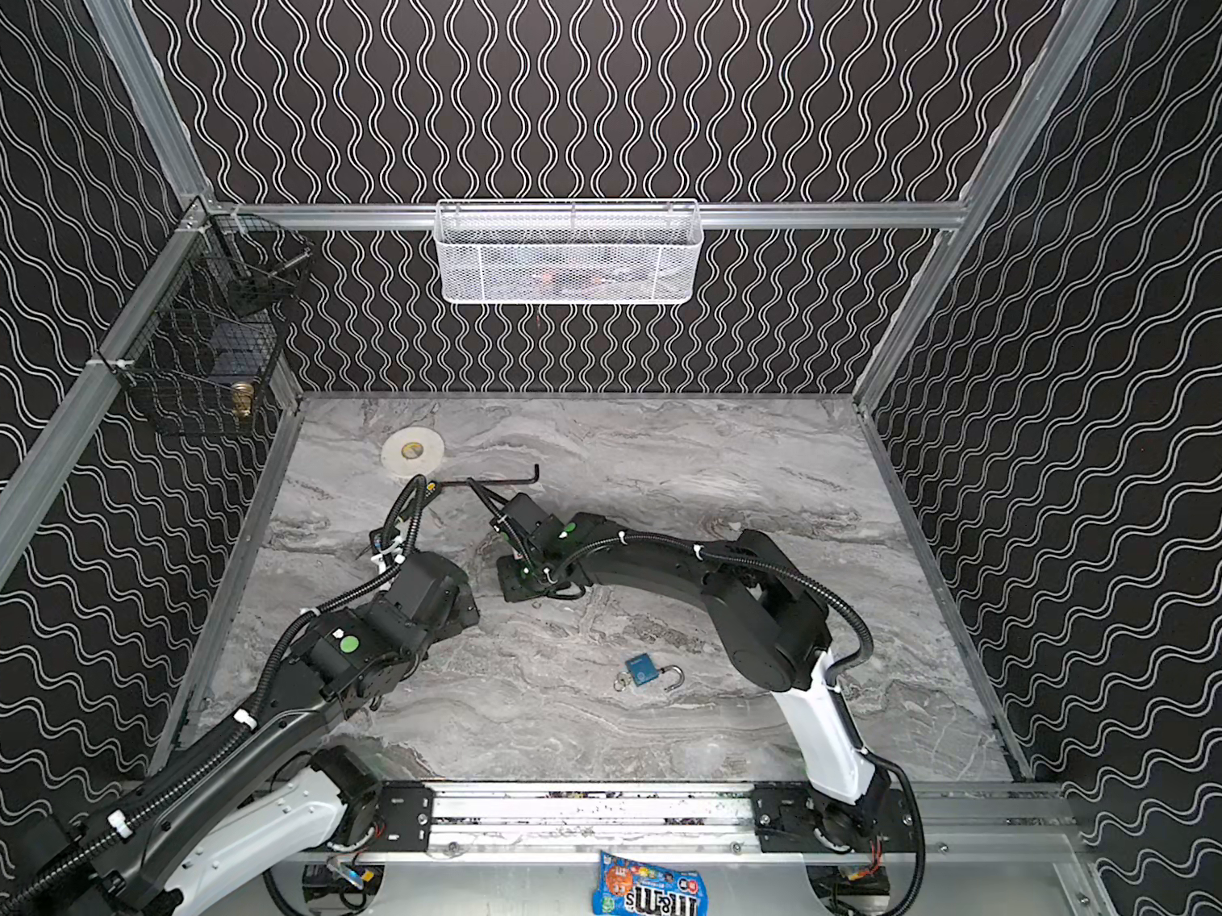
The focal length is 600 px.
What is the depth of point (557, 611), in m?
0.937
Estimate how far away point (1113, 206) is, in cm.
71.1
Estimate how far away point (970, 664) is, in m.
0.932
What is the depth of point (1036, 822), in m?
0.761
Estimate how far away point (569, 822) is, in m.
0.768
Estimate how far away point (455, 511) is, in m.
1.053
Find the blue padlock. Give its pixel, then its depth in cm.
(642, 669), 87.4 cm
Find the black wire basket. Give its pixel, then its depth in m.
(201, 351), 0.956 m
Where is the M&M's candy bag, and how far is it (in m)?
(623, 886), 0.701 m
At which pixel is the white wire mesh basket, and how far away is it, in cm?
(563, 252), 61.5 cm
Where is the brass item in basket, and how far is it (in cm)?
(243, 393), 82.7 cm
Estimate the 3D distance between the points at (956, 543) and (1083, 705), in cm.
29.5
